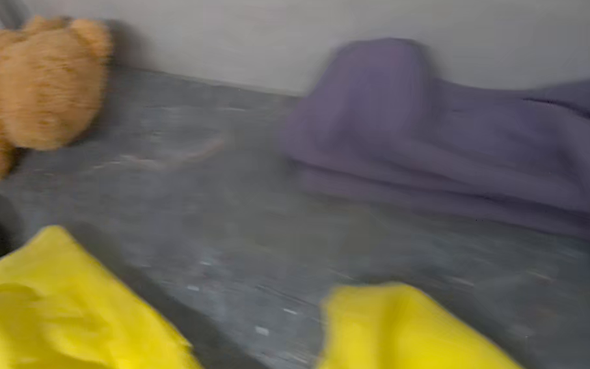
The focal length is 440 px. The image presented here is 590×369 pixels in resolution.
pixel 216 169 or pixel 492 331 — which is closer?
pixel 492 331

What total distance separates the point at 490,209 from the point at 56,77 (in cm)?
40.2

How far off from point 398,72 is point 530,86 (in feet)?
0.316

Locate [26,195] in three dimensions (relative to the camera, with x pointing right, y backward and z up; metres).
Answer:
(-0.322, -0.468, -0.007)

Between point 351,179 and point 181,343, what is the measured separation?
0.190 m

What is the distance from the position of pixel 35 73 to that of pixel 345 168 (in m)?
0.321

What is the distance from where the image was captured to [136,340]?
1.071ft

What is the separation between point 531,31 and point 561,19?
0.053 ft

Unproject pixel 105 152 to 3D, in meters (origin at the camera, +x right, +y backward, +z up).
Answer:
(-0.222, -0.485, 0.038)

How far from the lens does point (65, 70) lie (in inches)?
16.85

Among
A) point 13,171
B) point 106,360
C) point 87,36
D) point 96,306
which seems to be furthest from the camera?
point 13,171

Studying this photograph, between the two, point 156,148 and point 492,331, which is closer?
point 492,331

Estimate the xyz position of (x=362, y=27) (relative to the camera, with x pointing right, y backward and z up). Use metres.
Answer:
(0.048, -0.424, 0.121)

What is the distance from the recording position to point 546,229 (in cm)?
36.5

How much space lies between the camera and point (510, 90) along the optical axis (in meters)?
0.418

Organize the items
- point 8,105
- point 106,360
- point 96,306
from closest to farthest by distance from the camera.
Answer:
point 106,360 → point 96,306 → point 8,105

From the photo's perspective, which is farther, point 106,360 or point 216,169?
point 216,169

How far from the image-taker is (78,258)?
377mm

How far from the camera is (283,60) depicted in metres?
0.479

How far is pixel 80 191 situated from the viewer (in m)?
0.458

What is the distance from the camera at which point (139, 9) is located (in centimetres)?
50.3

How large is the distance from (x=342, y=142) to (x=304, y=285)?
0.116 m

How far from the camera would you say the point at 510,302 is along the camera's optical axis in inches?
13.68
